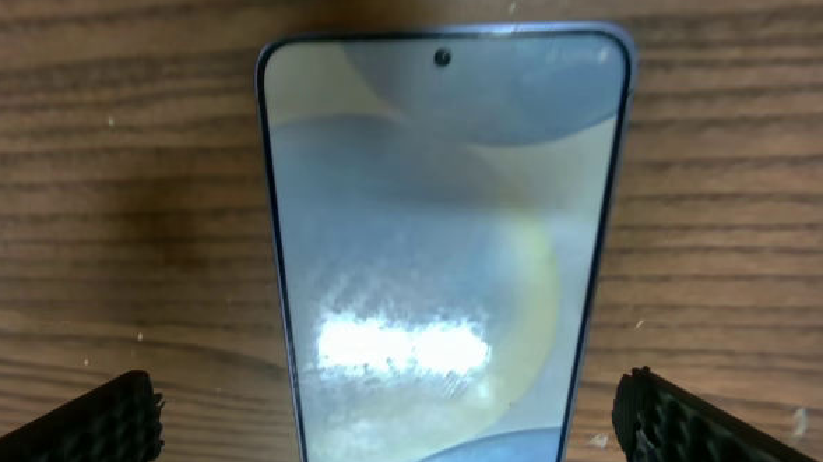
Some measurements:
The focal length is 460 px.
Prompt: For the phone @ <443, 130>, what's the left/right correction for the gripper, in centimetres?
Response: right by 1.4

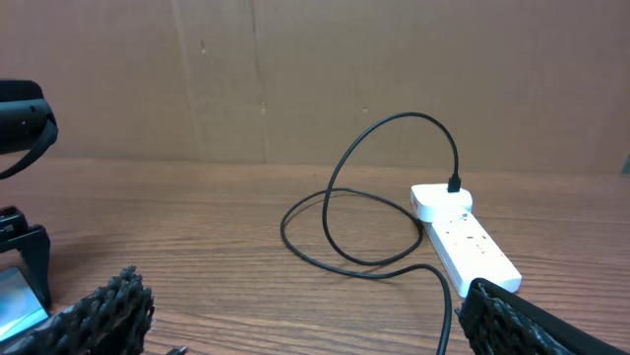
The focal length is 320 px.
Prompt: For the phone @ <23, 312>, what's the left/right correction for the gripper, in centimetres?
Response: left by 28.0

